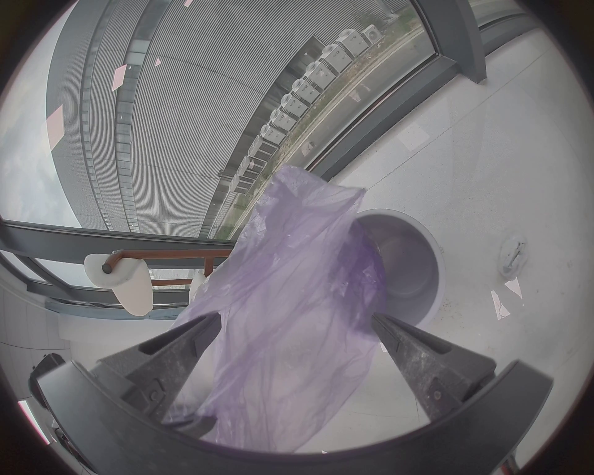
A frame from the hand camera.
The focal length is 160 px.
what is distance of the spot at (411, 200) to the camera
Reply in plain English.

That's 393 mm.

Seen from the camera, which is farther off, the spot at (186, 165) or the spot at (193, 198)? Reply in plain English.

The spot at (193, 198).

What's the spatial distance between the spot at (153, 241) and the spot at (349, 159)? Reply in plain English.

roughly 1036 mm

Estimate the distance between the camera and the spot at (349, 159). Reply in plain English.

Around 536 mm.

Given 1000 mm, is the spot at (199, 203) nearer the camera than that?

yes

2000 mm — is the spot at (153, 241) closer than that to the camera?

yes

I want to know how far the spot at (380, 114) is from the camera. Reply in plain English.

Roughly 405 mm.

